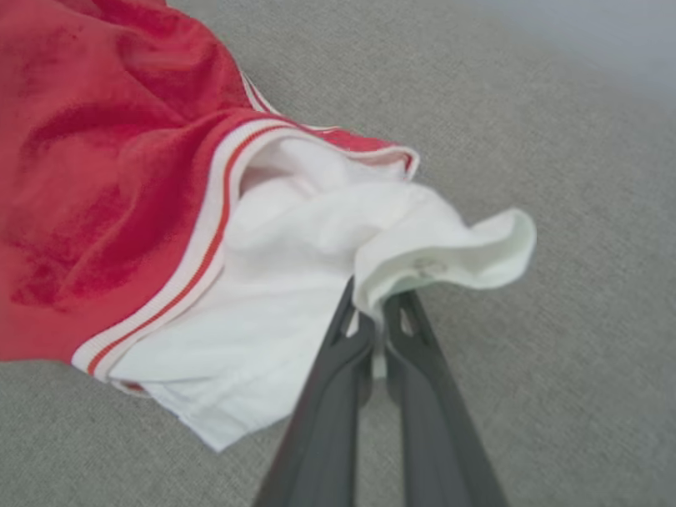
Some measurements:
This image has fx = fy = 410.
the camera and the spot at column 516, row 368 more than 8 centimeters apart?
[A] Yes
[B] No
[A]
